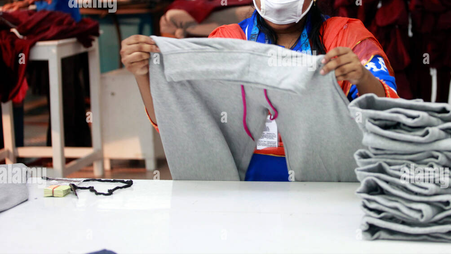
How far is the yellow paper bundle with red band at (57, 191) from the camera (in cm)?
141.2
